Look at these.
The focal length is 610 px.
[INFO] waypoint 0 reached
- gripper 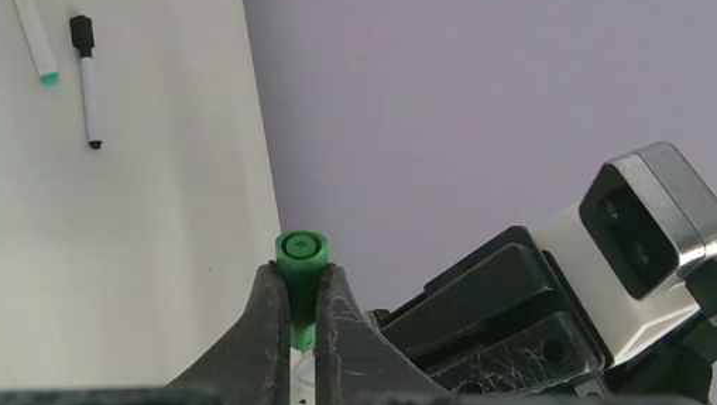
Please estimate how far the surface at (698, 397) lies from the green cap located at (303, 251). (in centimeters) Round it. They're about 23 centimeters apart.
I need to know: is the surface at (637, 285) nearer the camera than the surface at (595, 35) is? Yes
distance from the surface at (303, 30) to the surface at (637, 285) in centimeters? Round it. They're about 65 centimeters apart.
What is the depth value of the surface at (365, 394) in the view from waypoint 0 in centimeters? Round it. Around 8 centimeters.
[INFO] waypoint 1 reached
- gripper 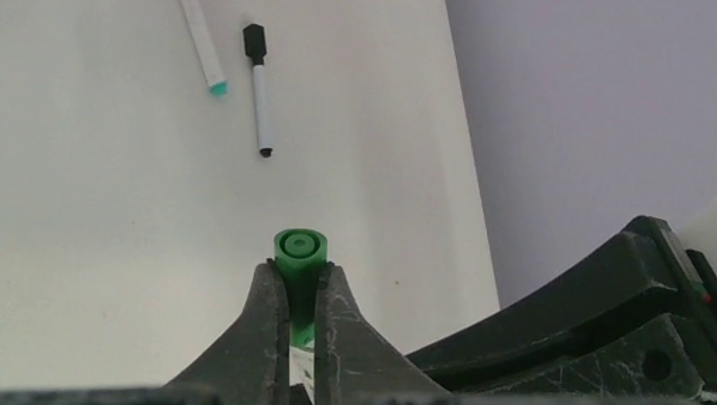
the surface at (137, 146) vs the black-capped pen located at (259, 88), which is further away Looks like the black-capped pen located at (259, 88).
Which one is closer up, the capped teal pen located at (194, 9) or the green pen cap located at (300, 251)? The green pen cap, it seems.
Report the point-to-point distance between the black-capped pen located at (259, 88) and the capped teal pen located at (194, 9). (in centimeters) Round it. ~7 centimeters
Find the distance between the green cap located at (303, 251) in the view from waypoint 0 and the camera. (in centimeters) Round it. That's 14 centimeters.
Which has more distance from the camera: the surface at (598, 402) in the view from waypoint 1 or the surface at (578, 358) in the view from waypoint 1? The surface at (578, 358) in the view from waypoint 1 is deeper.
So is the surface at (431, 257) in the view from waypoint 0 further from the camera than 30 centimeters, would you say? Yes
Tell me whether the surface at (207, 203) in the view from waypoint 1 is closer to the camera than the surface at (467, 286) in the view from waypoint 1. Yes
